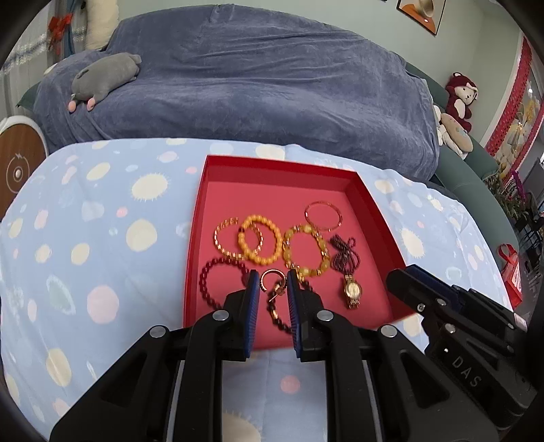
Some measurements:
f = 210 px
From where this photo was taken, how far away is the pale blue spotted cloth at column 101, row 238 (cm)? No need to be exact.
21 centimeters
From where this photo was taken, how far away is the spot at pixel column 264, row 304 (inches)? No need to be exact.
8 inches
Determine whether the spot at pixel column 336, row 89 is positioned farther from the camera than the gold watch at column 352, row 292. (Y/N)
Y
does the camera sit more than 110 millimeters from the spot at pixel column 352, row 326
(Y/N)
N
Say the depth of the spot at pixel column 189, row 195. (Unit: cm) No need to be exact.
29 centimeters
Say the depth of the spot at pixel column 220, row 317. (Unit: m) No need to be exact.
0.08 meters
